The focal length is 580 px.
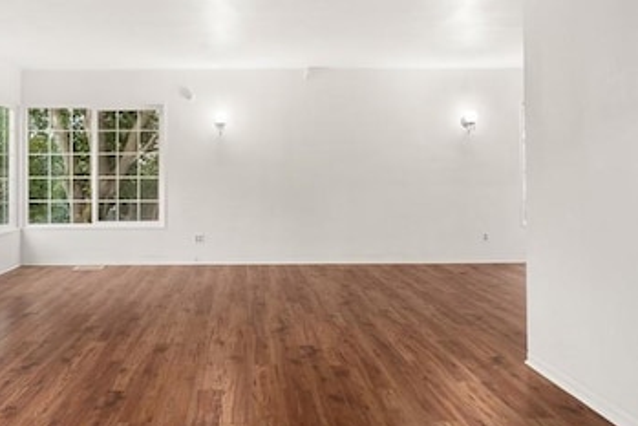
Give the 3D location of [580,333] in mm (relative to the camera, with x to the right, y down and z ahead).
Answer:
(1409, 648, 3390)

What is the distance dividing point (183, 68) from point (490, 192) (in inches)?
181

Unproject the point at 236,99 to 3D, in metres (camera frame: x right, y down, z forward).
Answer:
(-1.15, -1.57, 7.76)

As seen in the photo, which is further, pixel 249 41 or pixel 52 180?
pixel 52 180

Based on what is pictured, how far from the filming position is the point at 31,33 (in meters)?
5.37

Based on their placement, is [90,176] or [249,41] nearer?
[249,41]

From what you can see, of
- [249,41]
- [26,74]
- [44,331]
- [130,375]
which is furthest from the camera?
[26,74]

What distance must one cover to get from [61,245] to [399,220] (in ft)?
15.3

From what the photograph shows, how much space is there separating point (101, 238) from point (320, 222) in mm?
3016

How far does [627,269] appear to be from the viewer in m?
2.96

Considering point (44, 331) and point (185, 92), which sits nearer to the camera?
point (44, 331)

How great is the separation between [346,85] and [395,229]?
2112 millimetres

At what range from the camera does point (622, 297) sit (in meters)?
3.01

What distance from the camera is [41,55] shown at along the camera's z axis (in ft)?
21.2

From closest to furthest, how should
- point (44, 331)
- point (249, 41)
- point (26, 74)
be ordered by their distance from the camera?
point (44, 331), point (249, 41), point (26, 74)

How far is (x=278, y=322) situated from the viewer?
16.2ft

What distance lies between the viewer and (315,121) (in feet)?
26.0

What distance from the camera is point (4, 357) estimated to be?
3815 millimetres

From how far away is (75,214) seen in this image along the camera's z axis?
25.0 feet

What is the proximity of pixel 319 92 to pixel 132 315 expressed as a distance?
4.17 metres

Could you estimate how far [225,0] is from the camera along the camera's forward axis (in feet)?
14.6

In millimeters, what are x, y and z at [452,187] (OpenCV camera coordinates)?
(1818, -376, 8247)

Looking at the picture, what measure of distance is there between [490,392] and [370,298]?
251cm
